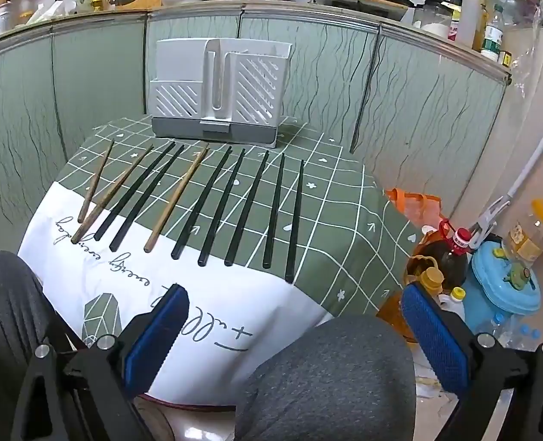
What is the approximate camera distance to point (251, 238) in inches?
11.08

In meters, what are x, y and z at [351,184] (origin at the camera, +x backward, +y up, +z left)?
(-0.383, 0.055, -0.119)

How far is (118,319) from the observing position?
0.631ft

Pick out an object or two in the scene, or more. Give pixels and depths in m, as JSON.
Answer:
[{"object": "green grid-pattern cloth", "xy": [340, 207], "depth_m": 0.337}]

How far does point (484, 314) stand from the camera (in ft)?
1.659

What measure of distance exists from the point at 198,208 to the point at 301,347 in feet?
0.643

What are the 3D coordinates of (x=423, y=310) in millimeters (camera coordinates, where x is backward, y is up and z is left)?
(-86, -36, -58)

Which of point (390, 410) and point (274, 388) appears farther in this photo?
point (274, 388)

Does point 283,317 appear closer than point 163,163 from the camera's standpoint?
Yes

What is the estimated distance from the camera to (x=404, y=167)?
0.785 m

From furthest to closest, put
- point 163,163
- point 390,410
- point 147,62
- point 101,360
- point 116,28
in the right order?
point 147,62
point 116,28
point 163,163
point 390,410
point 101,360

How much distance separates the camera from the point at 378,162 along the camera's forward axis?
0.811 metres

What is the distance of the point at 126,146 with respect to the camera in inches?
16.55

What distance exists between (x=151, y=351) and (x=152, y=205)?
0.261m

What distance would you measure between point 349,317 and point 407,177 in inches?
28.93

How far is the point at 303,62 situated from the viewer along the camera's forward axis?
72.3cm

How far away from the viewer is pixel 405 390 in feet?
0.515

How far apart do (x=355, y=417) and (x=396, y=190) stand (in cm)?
68.3
